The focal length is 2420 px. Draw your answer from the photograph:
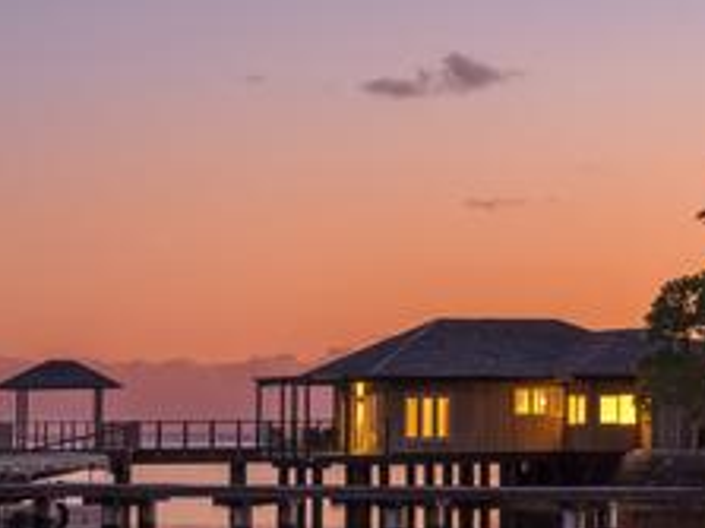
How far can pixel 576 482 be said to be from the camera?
76.5 metres

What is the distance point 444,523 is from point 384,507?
270 inches

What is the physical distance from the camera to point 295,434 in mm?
75525

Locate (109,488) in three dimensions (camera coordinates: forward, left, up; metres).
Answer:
(60.96, 6.13, -5.65)

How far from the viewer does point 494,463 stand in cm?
7596

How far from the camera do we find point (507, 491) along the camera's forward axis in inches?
2201

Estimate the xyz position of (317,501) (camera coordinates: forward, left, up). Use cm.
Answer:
(6396, 92, -625)

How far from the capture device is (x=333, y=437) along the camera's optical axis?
77.4m

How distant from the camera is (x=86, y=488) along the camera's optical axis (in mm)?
57067

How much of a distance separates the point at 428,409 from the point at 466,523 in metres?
3.89

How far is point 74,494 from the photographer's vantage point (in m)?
56.4

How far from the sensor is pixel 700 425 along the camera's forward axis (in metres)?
76.7

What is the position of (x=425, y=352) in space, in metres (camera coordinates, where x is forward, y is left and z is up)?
(76.40, -2.29, -2.79)

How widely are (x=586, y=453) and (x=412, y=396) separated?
19.4 ft

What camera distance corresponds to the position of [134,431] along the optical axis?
245 feet
